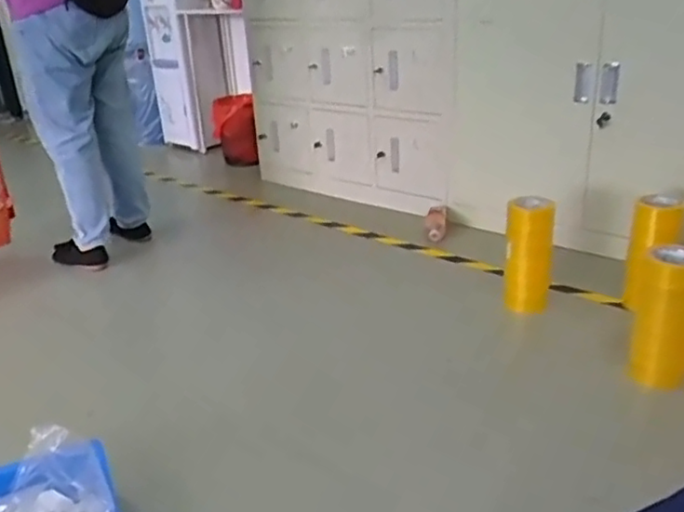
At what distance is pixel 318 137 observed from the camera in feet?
8.22

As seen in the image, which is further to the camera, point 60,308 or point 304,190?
point 304,190

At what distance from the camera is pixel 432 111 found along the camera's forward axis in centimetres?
205.9

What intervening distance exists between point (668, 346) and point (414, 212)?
3.727ft

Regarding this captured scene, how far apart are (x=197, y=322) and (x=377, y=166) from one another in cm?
84.2

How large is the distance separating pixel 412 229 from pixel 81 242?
3.692ft

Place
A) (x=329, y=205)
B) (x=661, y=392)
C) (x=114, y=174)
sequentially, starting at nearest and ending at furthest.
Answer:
1. (x=661, y=392)
2. (x=114, y=174)
3. (x=329, y=205)

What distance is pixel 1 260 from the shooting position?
6.445 feet

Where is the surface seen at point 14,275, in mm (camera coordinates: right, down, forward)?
(-1022, 61, 1992)

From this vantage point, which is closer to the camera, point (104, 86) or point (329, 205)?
point (104, 86)

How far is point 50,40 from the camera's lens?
181.3 centimetres

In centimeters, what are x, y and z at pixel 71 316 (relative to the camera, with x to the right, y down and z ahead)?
(-87.6, 19.6, 207.2)

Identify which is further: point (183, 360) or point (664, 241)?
point (183, 360)

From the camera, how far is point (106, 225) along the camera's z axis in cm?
214.3

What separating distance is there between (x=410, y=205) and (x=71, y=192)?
1.13 metres

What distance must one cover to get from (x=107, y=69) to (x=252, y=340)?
3.295ft

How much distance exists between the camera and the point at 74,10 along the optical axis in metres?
1.78

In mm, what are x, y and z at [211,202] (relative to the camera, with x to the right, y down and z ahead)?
(-506, -210, 2506)

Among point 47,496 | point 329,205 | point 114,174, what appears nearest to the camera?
point 47,496

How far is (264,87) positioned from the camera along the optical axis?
265.6cm

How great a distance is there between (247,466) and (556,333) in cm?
94.6

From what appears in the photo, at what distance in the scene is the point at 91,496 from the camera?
1018 mm

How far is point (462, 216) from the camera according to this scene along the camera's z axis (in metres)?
2.18
